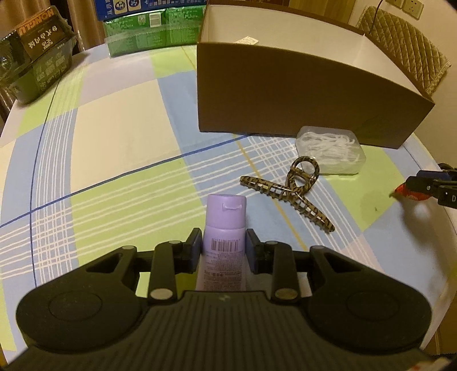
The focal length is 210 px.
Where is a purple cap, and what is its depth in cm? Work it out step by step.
Position in the image: (226, 210)
Opposite edges: (206, 211), (245, 212)
Size in the image = √((245 − 206)² + (212 − 211)²) = 39 px
True size ≈ 2.6 cm
Depth = focal length × true size / size in the image = 210 × 2.6 / 39 = 14.0 cm
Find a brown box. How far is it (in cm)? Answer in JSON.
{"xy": [313, 70], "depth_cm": 17.8}
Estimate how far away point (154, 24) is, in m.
0.331
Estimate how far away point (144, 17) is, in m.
0.311
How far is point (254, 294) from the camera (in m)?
0.061
